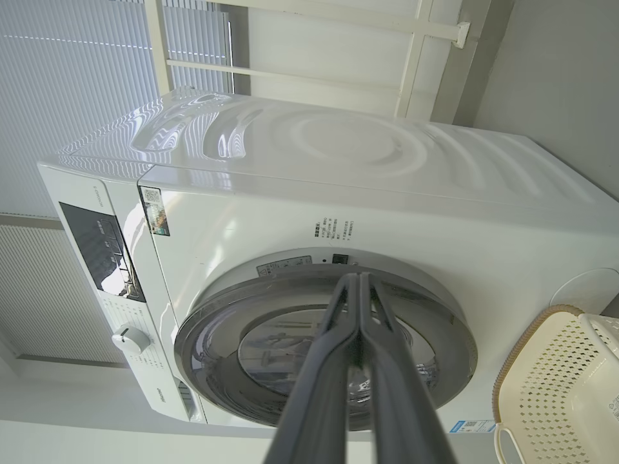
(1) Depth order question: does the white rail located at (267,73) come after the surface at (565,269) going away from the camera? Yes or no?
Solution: Yes
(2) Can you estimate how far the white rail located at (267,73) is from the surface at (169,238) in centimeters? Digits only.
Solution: 102
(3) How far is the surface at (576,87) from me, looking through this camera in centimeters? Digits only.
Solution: 61
